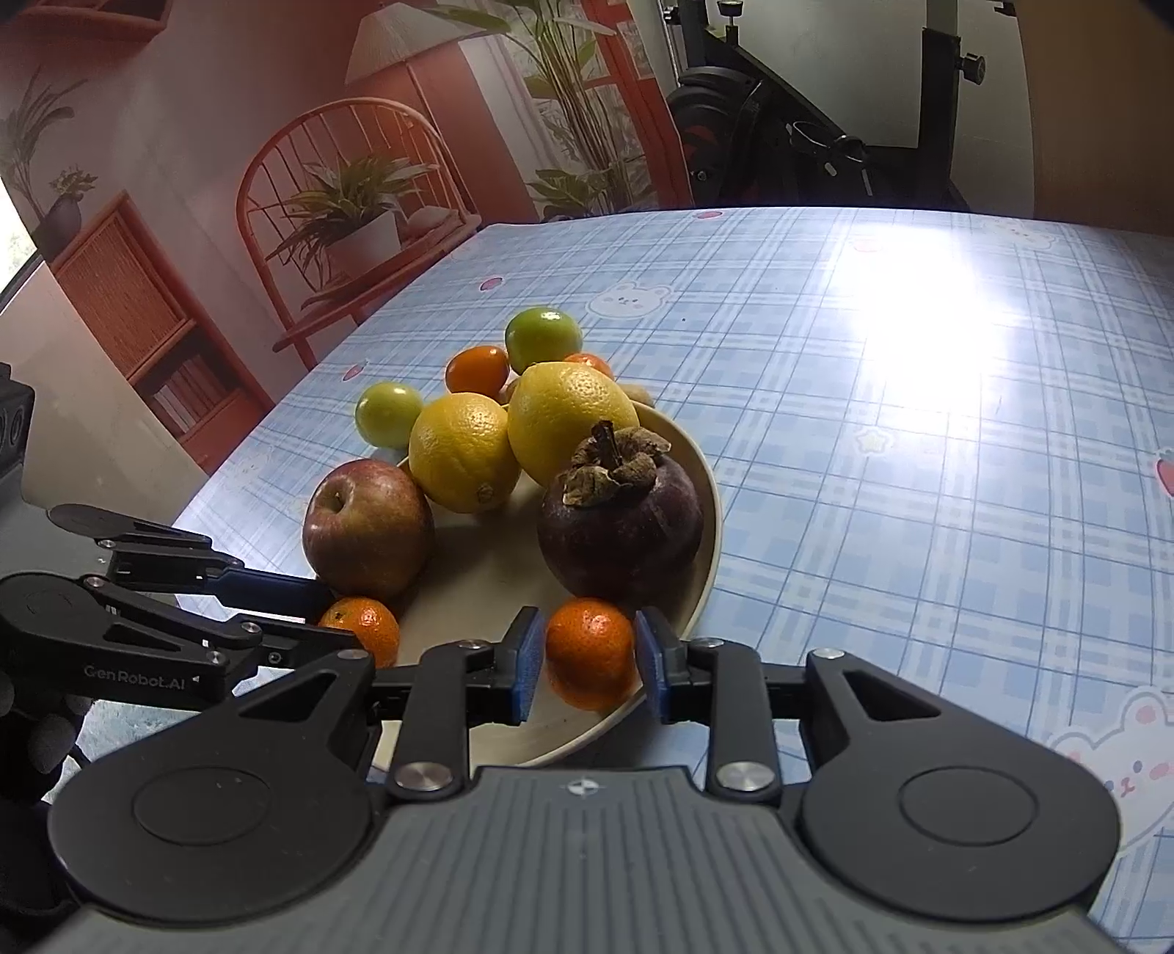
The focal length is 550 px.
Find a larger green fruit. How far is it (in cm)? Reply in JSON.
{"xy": [540, 332], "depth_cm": 32.9}
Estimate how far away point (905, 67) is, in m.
0.788
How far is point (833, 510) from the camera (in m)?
0.212
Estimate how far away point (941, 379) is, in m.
0.234
